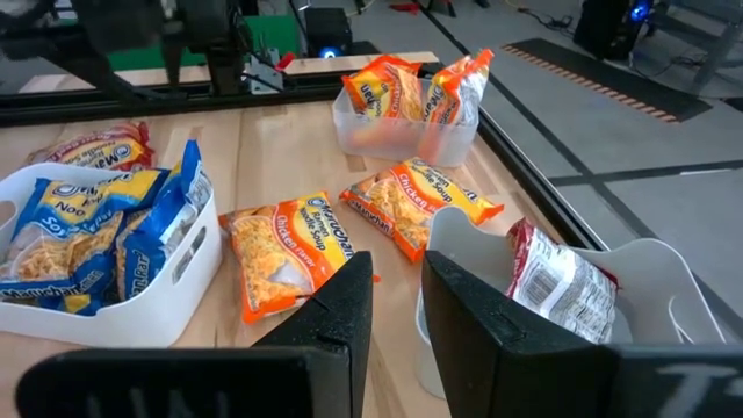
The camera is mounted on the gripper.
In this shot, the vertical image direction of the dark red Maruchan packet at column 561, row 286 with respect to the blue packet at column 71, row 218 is down.
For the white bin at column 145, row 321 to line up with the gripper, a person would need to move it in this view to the right.
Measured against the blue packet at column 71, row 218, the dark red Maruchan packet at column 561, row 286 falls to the right in the image.
